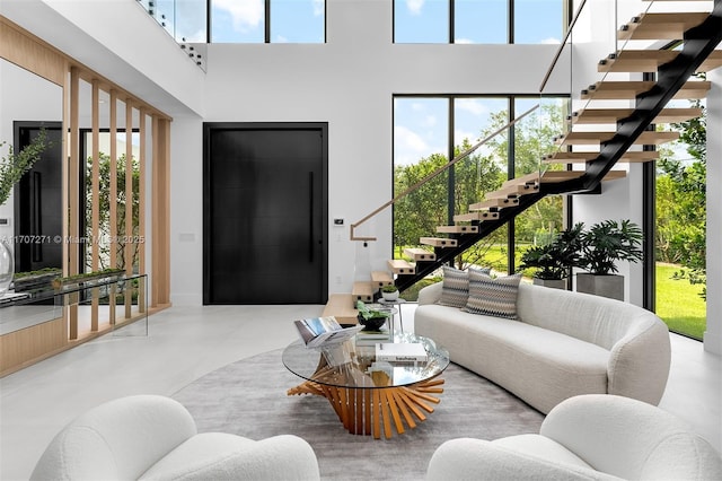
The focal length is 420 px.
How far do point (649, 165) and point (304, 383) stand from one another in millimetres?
5295

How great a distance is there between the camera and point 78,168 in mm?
4566

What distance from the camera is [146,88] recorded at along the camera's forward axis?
5281 mm

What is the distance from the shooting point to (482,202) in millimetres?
5969

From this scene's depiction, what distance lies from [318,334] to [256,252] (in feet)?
13.8

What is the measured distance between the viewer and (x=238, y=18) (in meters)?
6.73

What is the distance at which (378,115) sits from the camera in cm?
661

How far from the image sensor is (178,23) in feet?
19.0

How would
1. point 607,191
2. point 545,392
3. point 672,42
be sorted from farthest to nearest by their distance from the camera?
point 607,191 > point 672,42 > point 545,392

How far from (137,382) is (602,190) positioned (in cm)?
629

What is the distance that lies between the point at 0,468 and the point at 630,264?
256 inches

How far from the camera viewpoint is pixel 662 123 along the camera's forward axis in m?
4.90

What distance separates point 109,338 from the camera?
476cm

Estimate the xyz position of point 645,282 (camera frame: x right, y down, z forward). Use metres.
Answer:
(3.78, 0.56, 5.60)

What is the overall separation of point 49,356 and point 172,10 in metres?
4.42

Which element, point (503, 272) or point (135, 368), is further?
point (503, 272)

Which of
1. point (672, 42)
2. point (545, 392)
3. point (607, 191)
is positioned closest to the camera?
point (545, 392)

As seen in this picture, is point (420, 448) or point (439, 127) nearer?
point (420, 448)

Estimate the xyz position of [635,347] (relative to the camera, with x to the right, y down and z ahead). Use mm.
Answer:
(1595, 619, 2453)

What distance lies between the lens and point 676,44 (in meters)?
5.04

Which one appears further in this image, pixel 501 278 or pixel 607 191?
pixel 607 191

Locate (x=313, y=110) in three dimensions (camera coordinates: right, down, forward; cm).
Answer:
(-75, -204, 661)

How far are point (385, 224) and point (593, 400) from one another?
4.93 m
